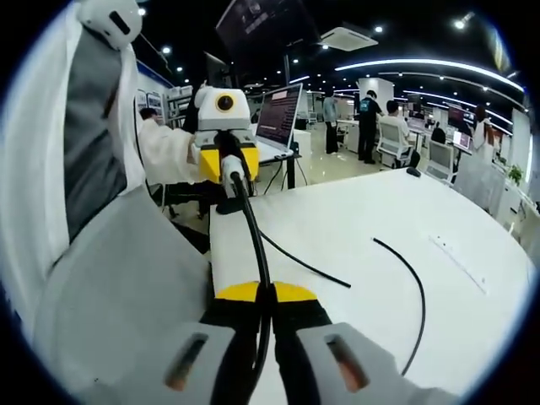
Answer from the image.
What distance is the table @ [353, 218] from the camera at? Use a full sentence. In camera coordinates, the table @ [353, 218] has a depth of 0.486 m.
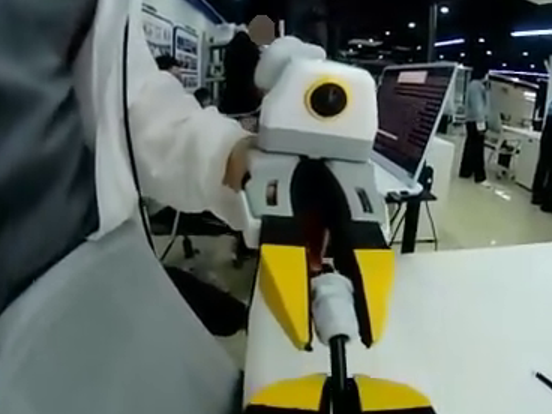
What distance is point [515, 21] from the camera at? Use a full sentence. In camera coordinates, point [515, 21] has a depth of 3.437 m.
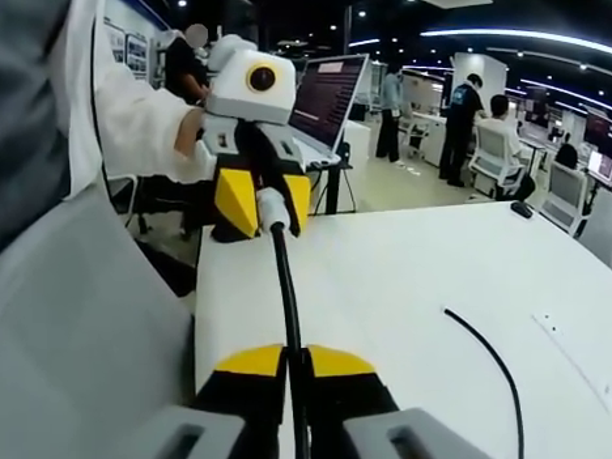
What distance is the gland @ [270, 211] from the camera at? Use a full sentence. In camera coordinates, the gland @ [270, 211] has a depth of 0.166 m.
